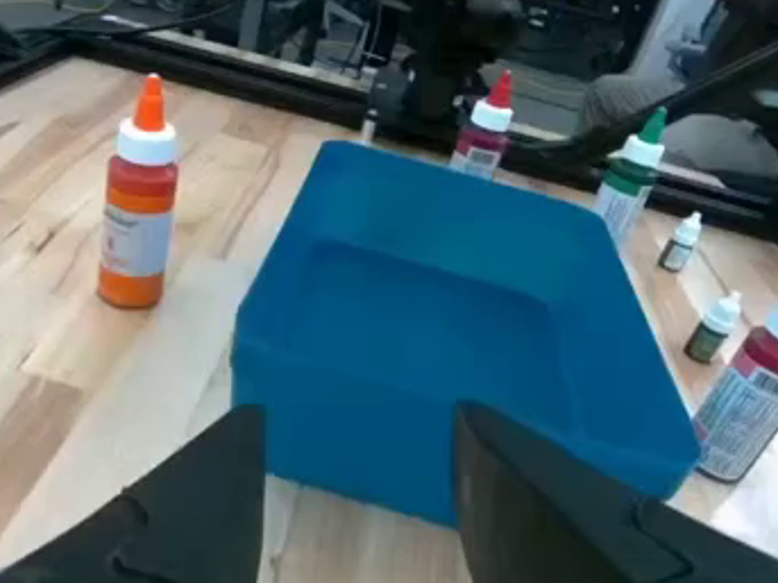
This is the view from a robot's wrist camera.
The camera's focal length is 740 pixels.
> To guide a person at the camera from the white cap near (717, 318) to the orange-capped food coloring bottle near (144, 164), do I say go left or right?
Left.
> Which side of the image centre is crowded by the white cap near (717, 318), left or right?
Right.
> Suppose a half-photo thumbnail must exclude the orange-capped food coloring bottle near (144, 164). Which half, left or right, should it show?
Right.
